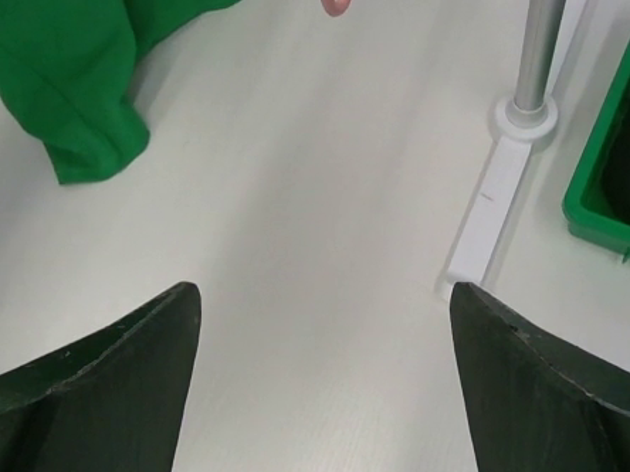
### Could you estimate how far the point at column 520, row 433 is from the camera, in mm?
95 mm

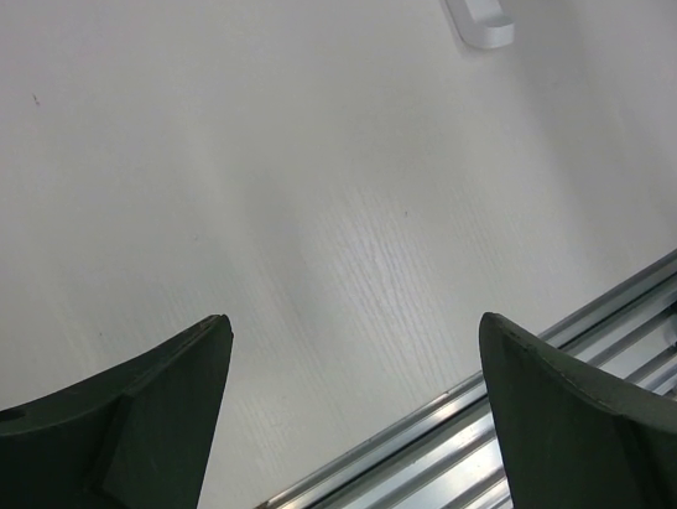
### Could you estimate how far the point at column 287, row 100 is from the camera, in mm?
325 mm

